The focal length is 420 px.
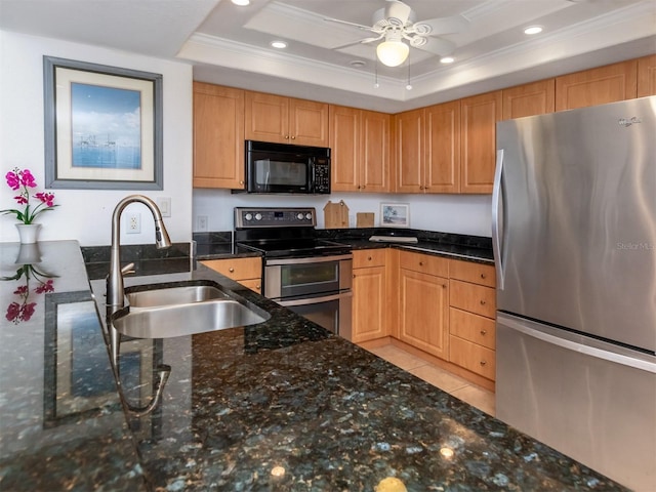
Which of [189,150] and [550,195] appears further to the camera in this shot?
[189,150]

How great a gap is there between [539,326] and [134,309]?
6.48 feet

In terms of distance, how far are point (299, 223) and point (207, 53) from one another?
158cm

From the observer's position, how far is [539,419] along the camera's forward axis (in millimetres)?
2217

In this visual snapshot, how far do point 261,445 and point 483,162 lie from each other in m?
3.01

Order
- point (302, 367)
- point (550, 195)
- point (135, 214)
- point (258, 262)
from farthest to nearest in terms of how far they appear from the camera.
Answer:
1. point (258, 262)
2. point (135, 214)
3. point (550, 195)
4. point (302, 367)

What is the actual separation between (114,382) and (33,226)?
198 centimetres

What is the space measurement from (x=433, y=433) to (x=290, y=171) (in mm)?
2891

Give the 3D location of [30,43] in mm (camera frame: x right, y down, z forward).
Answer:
(-1536, -1045, 2143)

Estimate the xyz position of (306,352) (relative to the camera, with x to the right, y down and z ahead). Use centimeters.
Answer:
(-5, 25, 99)

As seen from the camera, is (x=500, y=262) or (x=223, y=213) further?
(x=223, y=213)

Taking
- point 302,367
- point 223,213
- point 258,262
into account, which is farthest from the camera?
point 223,213

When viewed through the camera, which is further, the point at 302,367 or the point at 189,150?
the point at 189,150

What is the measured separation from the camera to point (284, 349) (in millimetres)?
1011

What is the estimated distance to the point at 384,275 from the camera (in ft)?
11.7

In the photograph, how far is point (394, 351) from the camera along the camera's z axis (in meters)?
3.57

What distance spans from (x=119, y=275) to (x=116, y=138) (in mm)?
1369

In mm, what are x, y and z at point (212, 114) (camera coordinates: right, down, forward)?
(-842, -962, 3033)

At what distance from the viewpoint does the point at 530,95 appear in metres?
2.85

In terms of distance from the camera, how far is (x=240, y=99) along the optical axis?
3.14 m

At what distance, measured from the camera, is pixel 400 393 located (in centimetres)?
78

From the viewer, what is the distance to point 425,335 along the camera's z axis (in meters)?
3.31

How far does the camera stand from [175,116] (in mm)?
2559
